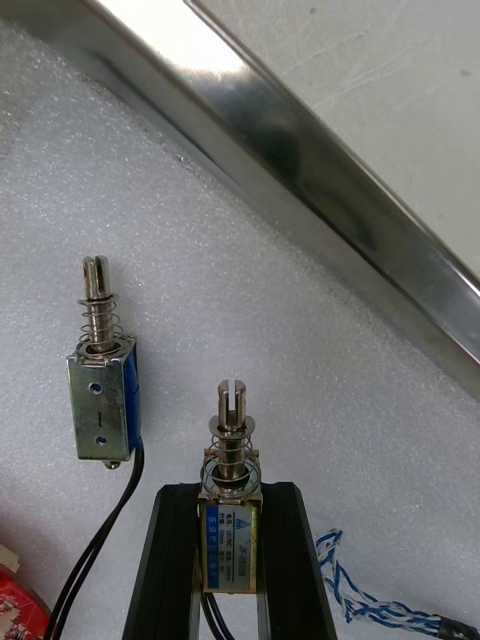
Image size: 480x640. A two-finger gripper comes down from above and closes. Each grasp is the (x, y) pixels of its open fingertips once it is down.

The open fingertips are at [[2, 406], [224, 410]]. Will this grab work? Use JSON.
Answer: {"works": true}

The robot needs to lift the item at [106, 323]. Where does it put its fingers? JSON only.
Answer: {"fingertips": [[38, 353], [179, 352]]}

